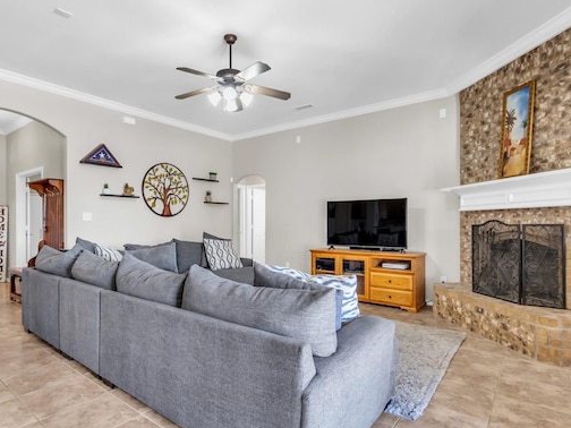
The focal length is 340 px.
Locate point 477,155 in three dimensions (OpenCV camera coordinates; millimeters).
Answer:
(2268, -692, 4260)

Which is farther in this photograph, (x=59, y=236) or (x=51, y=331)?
(x=59, y=236)

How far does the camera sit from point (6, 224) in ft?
20.6

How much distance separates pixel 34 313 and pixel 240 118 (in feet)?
13.2

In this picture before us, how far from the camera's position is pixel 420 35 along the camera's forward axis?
3334 millimetres

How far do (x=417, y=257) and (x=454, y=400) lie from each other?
2.38 metres

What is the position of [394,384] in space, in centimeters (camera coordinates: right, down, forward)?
(71, 113, 231)

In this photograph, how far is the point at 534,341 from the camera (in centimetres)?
297

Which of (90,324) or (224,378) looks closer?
(224,378)

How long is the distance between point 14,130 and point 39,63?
344cm

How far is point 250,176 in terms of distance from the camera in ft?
22.0

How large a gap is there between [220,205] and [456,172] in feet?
13.3

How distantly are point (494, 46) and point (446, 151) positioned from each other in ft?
4.38

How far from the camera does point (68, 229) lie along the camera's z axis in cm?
438

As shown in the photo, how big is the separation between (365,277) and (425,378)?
7.59 feet

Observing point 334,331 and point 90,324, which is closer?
point 334,331

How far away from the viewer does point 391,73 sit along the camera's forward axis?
4144mm

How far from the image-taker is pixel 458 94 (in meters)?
4.57

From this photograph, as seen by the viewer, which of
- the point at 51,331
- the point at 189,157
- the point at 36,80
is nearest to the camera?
the point at 51,331

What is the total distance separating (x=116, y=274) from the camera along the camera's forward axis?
94.0 inches

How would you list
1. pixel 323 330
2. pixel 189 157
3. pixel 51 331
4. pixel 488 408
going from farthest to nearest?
pixel 189 157 > pixel 51 331 > pixel 488 408 > pixel 323 330

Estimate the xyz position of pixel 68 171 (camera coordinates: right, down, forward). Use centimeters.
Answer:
(-288, -56, 441)

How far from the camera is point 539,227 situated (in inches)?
132
